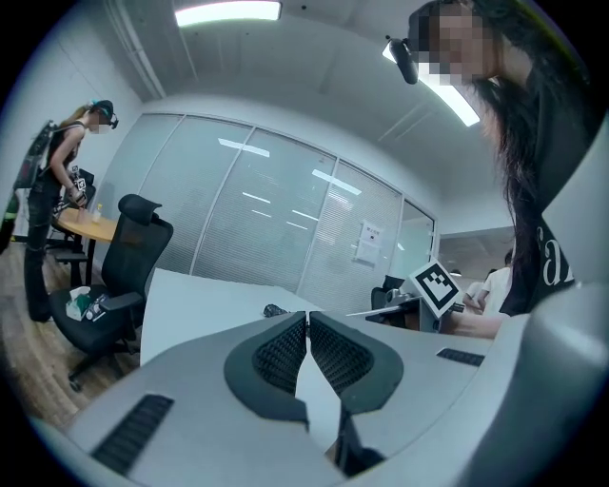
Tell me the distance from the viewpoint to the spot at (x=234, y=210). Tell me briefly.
I'd estimate 1.29 m.

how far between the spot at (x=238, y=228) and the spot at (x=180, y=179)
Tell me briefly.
Best guess: 0.87 m.

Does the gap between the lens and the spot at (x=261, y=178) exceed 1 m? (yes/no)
yes

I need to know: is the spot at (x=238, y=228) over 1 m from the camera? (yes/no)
yes

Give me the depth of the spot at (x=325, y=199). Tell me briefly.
Close to 1.51 m.

